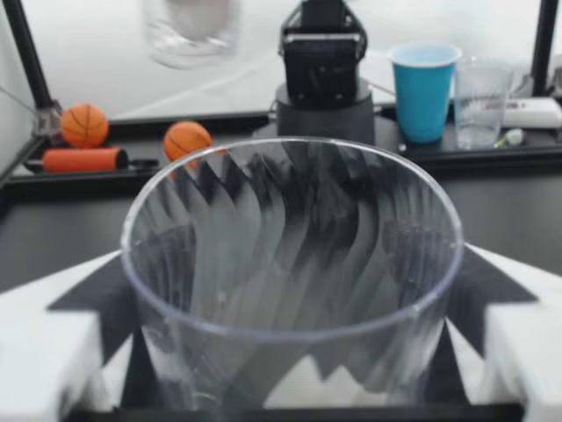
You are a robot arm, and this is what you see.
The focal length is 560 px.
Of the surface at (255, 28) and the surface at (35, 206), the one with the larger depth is the surface at (255, 28).
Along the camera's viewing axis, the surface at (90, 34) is 83 cm out.
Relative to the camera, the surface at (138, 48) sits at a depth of 86 cm.
